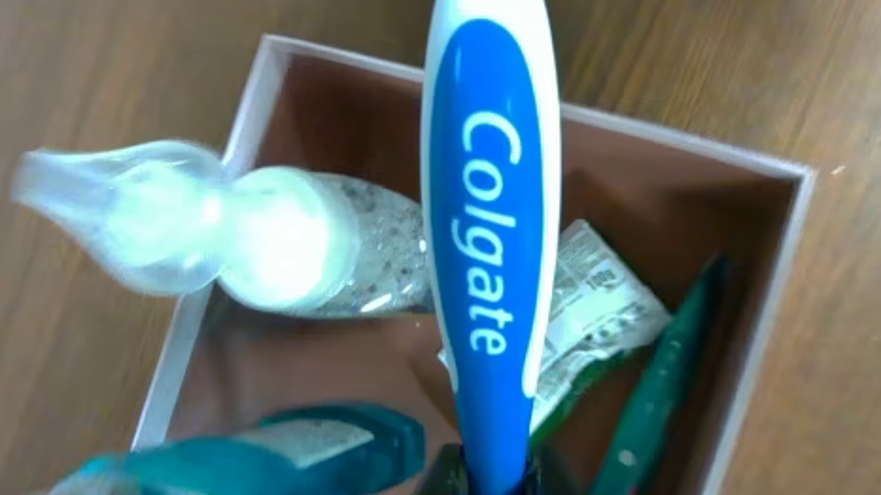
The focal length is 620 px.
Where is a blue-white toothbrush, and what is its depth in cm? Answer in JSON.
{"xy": [492, 104], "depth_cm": 6.2}
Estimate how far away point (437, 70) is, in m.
0.064
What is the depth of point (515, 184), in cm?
6.6
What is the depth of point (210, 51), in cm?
34.2
